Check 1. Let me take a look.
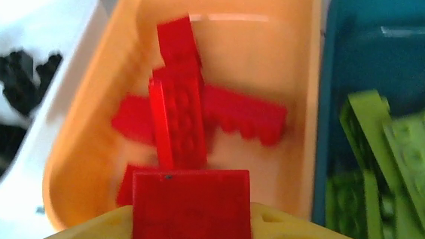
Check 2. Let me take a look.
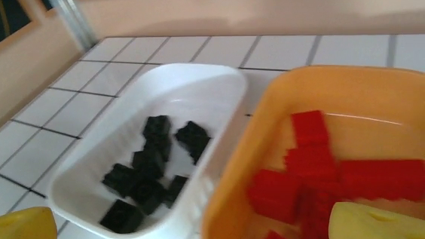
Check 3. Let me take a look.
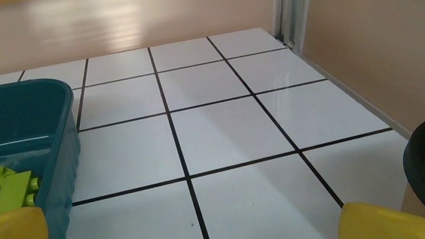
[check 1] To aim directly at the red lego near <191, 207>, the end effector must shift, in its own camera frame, up.
